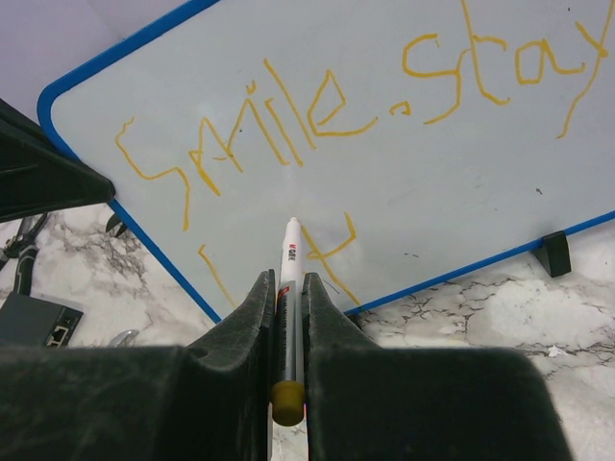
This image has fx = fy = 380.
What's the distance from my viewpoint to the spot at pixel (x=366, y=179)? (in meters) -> 0.217 m
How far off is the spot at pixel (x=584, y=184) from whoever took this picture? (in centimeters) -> 22.5 cm
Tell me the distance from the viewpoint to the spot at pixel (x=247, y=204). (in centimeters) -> 21.9 cm
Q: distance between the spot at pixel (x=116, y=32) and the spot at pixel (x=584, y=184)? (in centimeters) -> 84.1 cm
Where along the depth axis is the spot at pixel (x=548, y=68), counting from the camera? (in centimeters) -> 18.7 cm
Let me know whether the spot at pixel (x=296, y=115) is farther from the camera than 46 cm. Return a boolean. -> False
